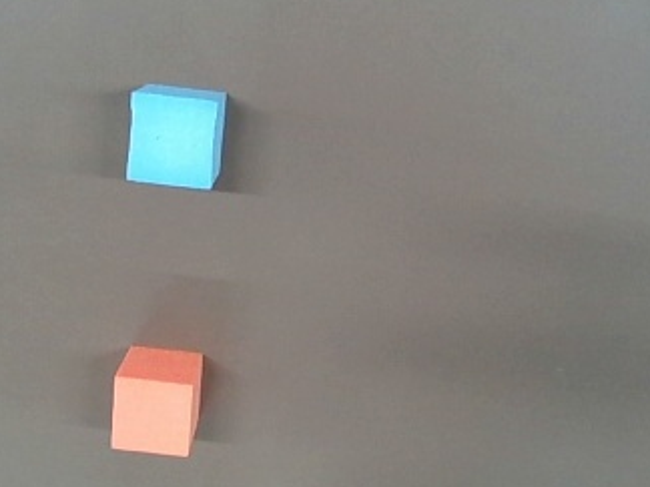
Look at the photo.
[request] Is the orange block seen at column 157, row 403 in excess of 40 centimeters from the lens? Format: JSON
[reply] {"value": true}
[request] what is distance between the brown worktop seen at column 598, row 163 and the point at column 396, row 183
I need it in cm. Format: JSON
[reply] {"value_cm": 15.3}
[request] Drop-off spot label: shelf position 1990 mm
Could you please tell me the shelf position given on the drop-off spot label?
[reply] The shelf position given is 1990 mm.
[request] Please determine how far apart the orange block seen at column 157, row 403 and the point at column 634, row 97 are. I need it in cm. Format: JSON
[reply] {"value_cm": 42.3}
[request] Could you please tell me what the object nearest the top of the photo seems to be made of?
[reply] It looks like it could be foam or painted wood, though it's hard to be certain.
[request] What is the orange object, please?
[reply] A cube-shaped block
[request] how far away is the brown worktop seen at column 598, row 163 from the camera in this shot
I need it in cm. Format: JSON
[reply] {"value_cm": 59.9}
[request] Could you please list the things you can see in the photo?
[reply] There is a blue block and an orange block on a plain grey-brown surface.
